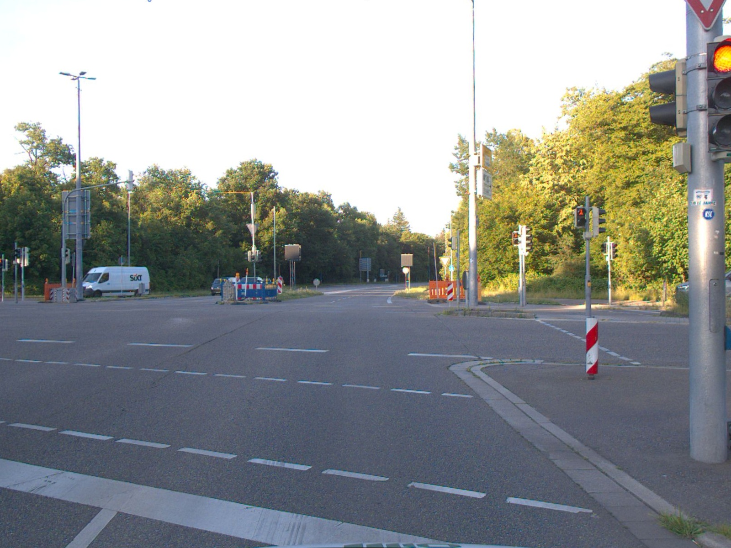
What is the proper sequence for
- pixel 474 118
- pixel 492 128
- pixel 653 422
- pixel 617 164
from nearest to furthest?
1. pixel 653 422
2. pixel 474 118
3. pixel 617 164
4. pixel 492 128

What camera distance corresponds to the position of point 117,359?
12.7 m

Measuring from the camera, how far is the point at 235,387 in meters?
9.59

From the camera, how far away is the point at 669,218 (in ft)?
139

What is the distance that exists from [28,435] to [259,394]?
2.87 m

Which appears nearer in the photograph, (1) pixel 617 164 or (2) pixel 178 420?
(2) pixel 178 420

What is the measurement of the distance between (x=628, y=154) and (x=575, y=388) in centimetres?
4511

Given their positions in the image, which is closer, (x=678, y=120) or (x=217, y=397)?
(x=678, y=120)

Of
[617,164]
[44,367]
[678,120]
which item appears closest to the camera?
[678,120]

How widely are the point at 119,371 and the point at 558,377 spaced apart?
21.1 ft

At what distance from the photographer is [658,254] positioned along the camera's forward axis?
142ft

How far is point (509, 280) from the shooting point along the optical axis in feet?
183

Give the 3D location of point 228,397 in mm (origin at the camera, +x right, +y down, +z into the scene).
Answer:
(-1637, 1404, 8801)

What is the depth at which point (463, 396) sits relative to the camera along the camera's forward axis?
348 inches

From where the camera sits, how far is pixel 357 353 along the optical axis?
13499 millimetres

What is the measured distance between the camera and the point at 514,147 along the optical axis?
76401mm

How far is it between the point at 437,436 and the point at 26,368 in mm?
7724

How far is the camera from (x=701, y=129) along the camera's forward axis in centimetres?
593

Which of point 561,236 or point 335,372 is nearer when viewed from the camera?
point 335,372

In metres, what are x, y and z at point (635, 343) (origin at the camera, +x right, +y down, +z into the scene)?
(5.34, 1.30, 14.61)

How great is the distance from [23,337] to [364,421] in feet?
41.3

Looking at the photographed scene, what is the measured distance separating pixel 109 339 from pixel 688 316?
1528 centimetres

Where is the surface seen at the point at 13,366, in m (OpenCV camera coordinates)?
(-5.66, 1.42, 11.87)
